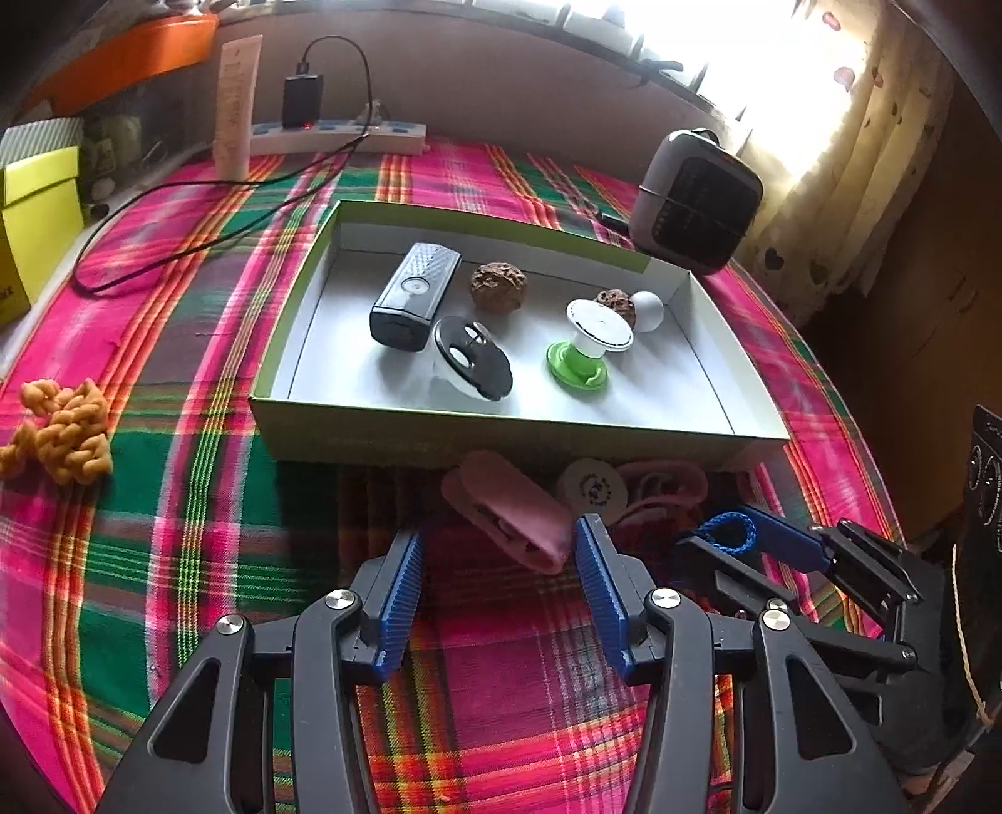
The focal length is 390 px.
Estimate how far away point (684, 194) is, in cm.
26.7
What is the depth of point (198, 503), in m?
0.11
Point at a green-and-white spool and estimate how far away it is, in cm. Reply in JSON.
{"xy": [589, 345], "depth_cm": 17.0}
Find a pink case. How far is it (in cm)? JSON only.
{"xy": [508, 511], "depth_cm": 11.7}
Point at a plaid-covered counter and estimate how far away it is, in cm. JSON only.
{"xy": [188, 564], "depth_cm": 9.3}
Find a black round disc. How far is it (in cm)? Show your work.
Pixel: (473, 357)
Opposite edges: (445, 317), (505, 397)
Span in pixels = √((505 - 445)² + (397 - 317)²) = 100 px
Real span ≈ 4.0 cm
Depth = focal length · real span / span in pixels = 390 · 4.0 / 100 = 15.6 cm
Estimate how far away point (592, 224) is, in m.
0.32
